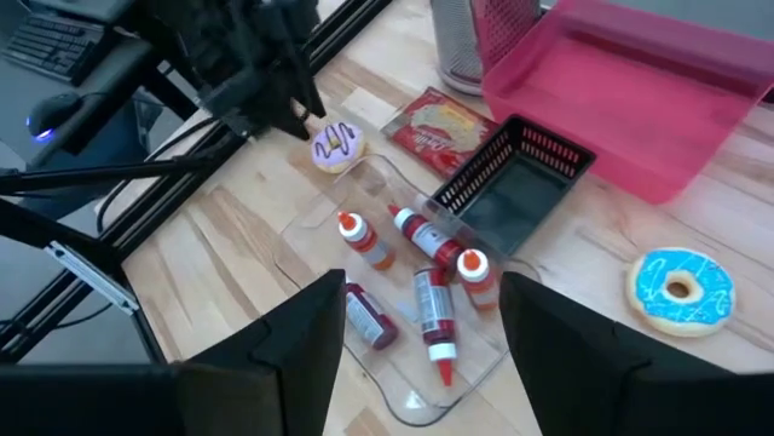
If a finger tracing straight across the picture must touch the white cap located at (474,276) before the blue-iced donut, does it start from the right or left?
left
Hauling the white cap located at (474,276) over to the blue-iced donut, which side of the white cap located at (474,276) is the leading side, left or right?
right
